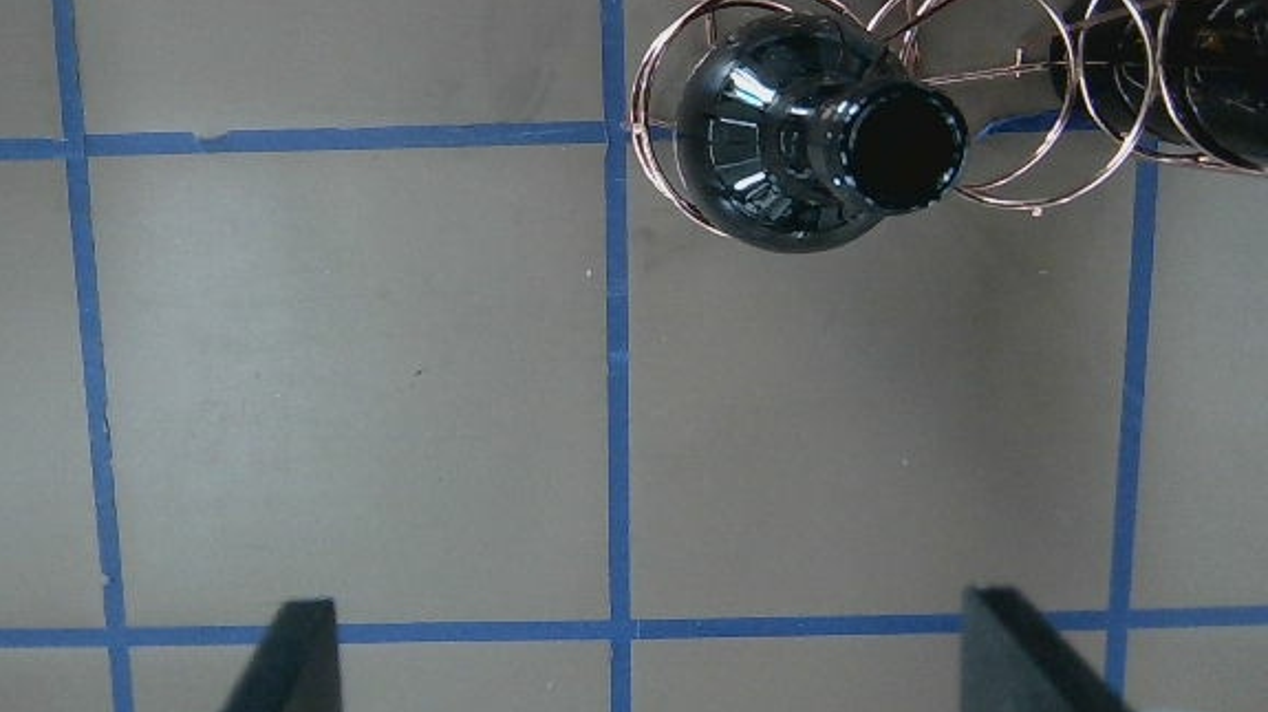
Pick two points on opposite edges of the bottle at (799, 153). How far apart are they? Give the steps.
Real span ≈ 6.9 cm
Opposite edges: (733, 235), (886, 49)
Span in pixels = √((886 - 733)² + (235 - 49)²) = 241 px
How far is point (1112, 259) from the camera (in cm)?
46.1
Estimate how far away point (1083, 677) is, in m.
0.117
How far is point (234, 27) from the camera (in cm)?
45.3
